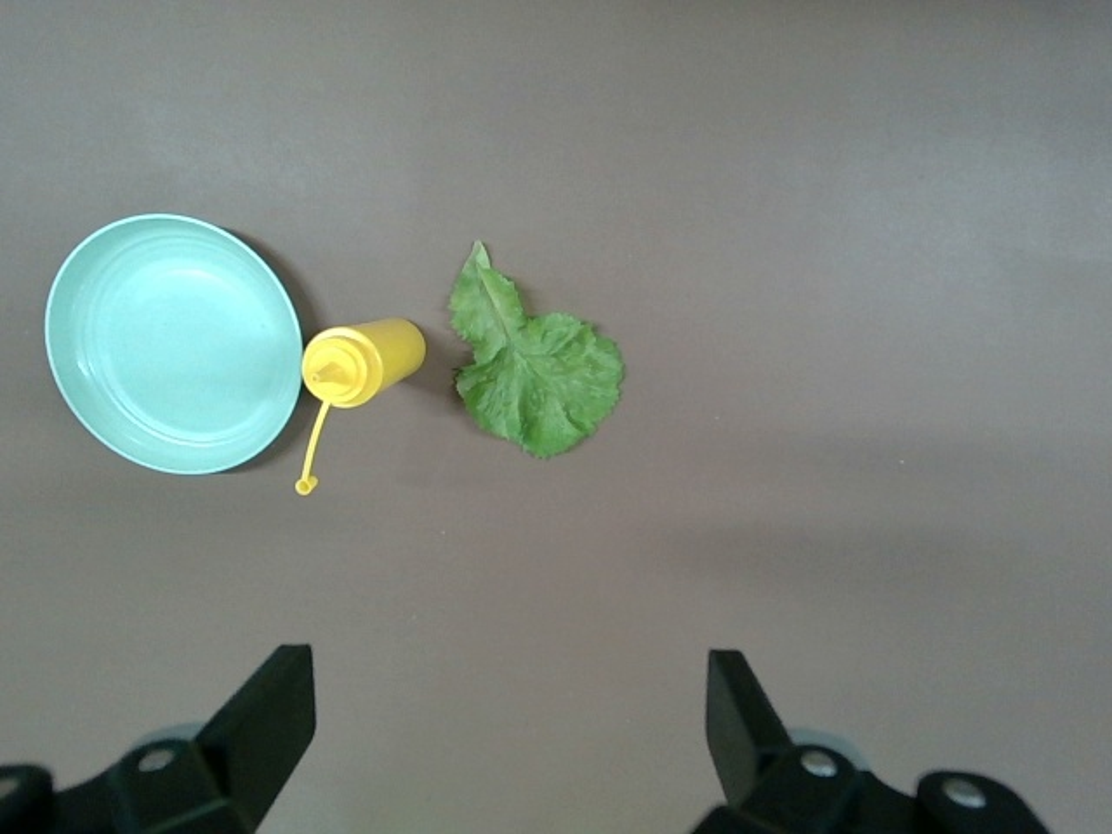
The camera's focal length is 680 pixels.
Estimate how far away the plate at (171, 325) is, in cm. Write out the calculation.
True span ≈ 19.7 cm
Opposite edges: (173, 216), (173, 471)
Apparent span = 471 - 216 = 255 px
Distance = focal length × true span / apparent span = 680 × 19.7 / 255 = 52.5 cm
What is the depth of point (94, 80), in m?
0.494
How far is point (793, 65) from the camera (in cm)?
48.0
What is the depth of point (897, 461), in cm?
53.9
